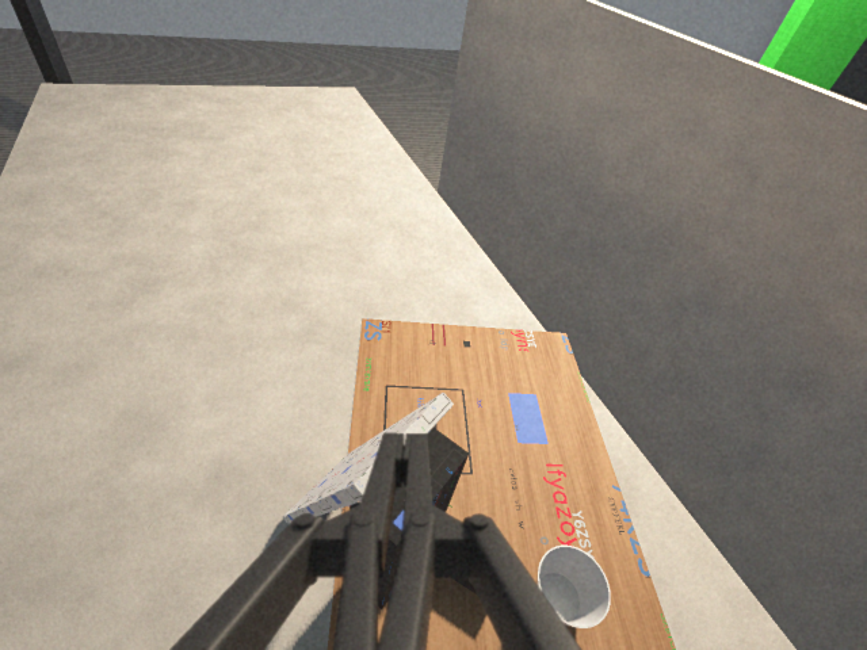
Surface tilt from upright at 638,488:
90 degrees
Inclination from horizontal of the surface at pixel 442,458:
0 degrees
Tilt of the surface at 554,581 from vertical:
89 degrees
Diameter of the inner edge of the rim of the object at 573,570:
5.1 centimeters
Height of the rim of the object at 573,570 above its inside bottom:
3.4 centimeters
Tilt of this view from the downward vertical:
46 degrees
